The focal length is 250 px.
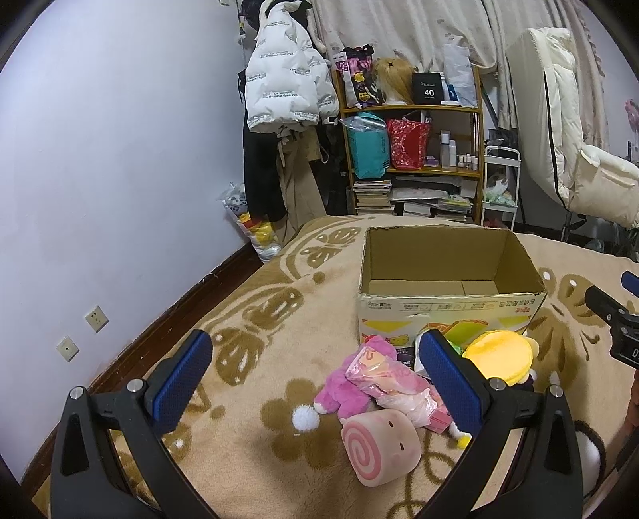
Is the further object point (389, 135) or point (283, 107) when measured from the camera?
point (389, 135)

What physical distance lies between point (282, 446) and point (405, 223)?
0.581 m

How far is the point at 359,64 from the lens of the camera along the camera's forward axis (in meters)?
0.850

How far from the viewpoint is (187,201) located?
103.8cm

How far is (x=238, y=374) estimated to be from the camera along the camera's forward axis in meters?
0.322

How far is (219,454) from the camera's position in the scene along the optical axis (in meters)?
0.204

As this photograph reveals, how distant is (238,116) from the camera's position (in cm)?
116.5

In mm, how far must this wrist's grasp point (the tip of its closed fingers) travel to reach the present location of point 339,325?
243

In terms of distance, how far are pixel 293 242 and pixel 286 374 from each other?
40.5 cm

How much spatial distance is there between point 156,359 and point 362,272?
3.608 ft

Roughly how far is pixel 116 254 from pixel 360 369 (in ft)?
3.354

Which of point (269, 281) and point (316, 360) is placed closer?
point (316, 360)

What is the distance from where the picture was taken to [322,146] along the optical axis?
4.045 feet

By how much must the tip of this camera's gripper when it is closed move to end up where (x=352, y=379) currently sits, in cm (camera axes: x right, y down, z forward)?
(3.8, 8.7, 10.0)

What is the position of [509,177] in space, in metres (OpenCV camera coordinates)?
(1.070, -0.462, 0.996)

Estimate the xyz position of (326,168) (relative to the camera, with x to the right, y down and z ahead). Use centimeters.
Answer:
(5.4, -50.0, 127.4)

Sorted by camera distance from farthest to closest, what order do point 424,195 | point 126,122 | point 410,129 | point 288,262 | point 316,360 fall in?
point 424,195, point 410,129, point 126,122, point 288,262, point 316,360

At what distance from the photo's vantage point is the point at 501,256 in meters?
0.326

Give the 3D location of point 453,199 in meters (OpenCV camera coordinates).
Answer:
(0.705, -0.313, 1.098)

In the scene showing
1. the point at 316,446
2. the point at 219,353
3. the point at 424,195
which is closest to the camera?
the point at 316,446

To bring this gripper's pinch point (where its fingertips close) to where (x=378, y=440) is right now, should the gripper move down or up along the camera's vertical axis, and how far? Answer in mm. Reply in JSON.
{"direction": "down", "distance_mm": 120}

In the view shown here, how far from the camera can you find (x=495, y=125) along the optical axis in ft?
3.051

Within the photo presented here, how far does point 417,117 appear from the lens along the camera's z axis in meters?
0.952

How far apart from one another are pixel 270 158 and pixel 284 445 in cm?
110.8

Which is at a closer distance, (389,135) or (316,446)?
(316,446)

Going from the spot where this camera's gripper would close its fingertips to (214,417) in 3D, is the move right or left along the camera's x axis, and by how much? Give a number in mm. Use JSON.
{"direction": "left", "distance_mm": 130}

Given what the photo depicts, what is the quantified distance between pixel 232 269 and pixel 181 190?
0.535m
